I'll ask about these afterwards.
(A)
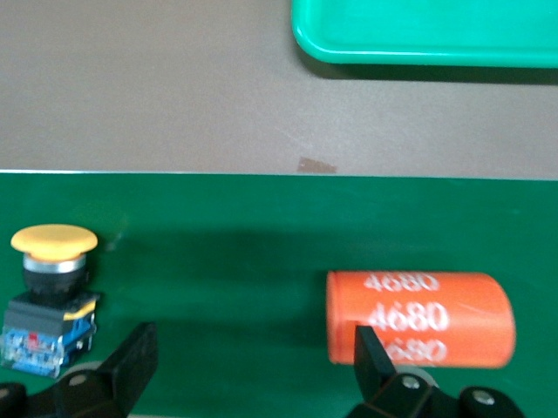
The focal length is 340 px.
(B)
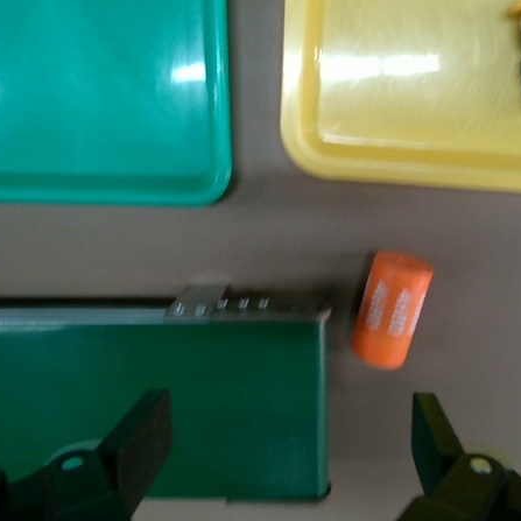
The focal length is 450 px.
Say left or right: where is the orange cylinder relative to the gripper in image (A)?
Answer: right
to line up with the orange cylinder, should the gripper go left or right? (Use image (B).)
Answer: right
